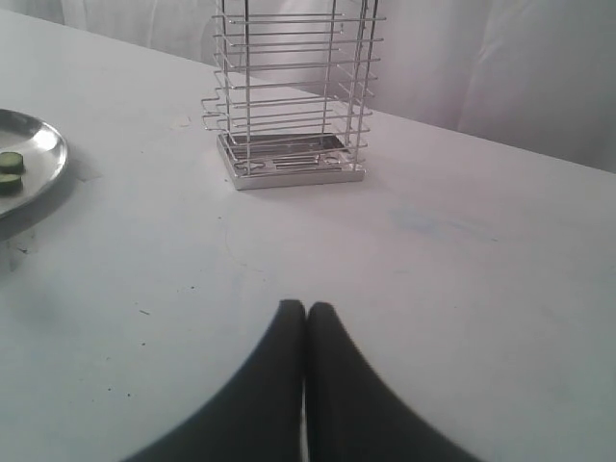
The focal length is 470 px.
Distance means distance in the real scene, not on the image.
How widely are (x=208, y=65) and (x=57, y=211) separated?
0.456 meters

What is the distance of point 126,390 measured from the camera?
276mm

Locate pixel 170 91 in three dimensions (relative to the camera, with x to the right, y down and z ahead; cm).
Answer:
(-19.5, -17.0, 68.5)

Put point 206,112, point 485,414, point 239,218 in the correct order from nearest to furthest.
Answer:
point 485,414 → point 239,218 → point 206,112

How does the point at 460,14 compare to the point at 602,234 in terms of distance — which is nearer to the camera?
the point at 602,234

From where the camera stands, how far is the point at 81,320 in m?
0.318

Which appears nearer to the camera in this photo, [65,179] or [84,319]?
[84,319]

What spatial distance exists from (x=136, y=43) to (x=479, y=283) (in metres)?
0.778

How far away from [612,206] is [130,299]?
0.487 meters

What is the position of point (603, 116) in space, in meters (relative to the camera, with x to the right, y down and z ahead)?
(0.392, -0.123, 0.631)

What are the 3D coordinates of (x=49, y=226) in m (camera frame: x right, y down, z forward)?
(-0.214, 0.014, 0.398)

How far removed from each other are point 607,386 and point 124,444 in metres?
0.294

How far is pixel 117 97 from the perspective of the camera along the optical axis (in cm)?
64.7

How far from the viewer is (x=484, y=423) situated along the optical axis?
0.911 feet

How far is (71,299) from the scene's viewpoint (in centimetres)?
33.2

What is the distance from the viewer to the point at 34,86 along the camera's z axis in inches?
25.81

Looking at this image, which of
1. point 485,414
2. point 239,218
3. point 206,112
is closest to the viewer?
point 485,414

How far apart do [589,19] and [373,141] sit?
0.302m

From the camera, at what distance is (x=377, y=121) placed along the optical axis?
657mm

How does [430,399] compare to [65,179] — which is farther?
[65,179]

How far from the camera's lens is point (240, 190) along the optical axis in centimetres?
47.3

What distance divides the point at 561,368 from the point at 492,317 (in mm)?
54

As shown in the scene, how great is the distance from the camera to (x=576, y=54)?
611 mm
